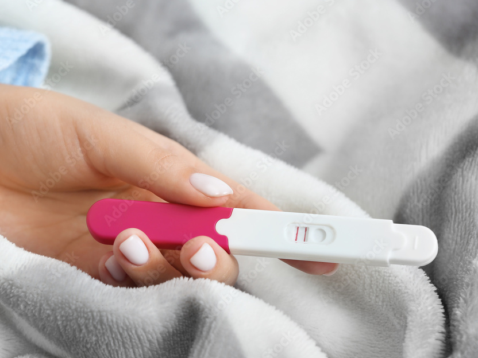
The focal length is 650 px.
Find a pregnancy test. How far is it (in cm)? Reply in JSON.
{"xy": [268, 233], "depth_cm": 23.0}
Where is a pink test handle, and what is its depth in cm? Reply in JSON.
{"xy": [155, 222], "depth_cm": 24.3}
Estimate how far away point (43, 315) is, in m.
0.229
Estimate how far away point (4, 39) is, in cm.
31.9
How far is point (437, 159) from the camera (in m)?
0.279
